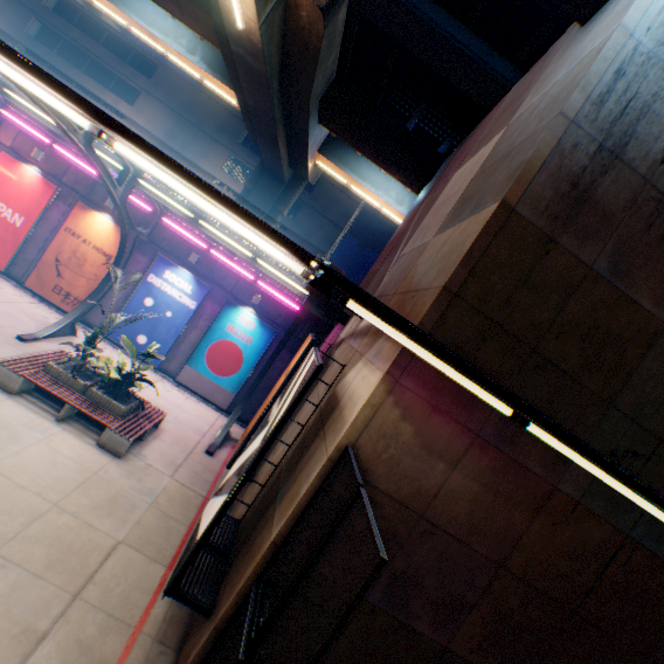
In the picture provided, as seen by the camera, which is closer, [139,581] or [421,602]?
[421,602]

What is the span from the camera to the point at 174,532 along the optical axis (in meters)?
8.89

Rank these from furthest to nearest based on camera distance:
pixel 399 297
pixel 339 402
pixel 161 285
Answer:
pixel 161 285 → pixel 399 297 → pixel 339 402

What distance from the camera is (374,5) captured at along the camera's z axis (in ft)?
41.2

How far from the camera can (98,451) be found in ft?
32.3

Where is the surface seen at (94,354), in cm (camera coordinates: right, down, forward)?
(-680, 66, 1075)

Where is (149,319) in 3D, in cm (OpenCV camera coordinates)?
(-808, -54, 1662)

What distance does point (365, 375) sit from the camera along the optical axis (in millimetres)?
6353

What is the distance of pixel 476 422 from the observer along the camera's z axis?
18.3 feet

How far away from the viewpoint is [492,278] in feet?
17.9

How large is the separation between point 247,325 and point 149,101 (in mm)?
31500

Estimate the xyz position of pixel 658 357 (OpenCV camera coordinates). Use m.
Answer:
(5.04, 0.39, 5.72)

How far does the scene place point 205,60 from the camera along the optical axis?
20.6 m

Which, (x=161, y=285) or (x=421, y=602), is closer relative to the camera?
(x=421, y=602)

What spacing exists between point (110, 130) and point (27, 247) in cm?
1718

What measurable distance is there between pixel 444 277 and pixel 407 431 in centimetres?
237

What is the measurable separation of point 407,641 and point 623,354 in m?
5.51

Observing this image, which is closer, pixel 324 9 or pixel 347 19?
pixel 324 9

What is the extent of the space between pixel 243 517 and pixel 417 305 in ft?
20.7

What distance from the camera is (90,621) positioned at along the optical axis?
6067 millimetres

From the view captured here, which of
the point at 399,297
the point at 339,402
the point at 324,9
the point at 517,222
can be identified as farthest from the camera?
the point at 324,9

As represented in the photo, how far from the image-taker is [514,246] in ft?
17.9

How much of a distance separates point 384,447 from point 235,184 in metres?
36.4
